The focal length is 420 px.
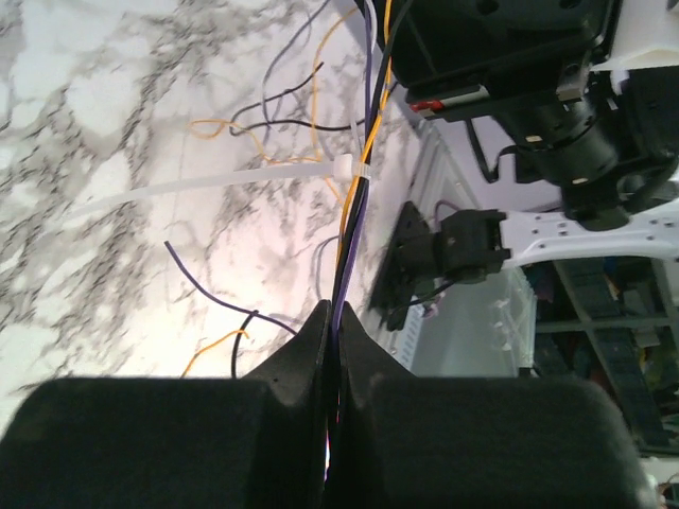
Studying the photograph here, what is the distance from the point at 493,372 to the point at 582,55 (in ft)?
2.320

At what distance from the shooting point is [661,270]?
2325 mm

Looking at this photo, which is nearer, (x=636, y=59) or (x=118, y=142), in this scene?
(x=636, y=59)

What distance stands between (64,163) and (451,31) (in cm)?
26.8

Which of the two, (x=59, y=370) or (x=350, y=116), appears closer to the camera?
(x=59, y=370)

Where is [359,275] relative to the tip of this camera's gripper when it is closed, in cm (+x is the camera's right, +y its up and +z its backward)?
(3.1, -0.6, -37.3)

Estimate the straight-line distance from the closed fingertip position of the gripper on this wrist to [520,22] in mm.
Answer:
149

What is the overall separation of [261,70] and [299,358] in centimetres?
43.5

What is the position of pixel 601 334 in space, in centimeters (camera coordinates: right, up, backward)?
(178.9, -53.8, -281.1)

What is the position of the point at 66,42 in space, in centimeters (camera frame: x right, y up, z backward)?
(-20.3, 15.8, -30.5)

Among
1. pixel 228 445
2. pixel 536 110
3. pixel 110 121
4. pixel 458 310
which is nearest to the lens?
pixel 228 445

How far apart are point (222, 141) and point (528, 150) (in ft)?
0.897

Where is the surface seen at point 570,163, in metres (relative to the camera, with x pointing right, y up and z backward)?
(0.144, 0.058, -0.258)

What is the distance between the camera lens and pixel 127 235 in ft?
1.032

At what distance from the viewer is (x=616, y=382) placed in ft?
10.083

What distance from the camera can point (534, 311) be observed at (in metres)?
1.039

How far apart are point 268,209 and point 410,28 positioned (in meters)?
0.254

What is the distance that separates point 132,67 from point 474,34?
0.930 ft

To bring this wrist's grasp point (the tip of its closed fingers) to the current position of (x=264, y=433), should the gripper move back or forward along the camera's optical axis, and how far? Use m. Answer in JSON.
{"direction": "back", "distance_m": 0.114}

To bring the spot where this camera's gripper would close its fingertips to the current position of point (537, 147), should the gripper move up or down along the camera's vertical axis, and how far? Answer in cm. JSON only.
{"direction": "up", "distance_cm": 8.4}

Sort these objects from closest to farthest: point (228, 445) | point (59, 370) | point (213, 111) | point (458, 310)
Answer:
point (228, 445) → point (59, 370) → point (213, 111) → point (458, 310)

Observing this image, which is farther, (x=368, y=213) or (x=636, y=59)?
(x=368, y=213)

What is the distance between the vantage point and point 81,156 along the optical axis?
29.9 centimetres

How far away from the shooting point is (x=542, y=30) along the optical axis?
17.7cm

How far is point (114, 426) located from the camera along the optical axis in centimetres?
3.1

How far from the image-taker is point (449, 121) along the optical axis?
0.232 meters

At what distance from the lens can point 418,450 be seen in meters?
0.030
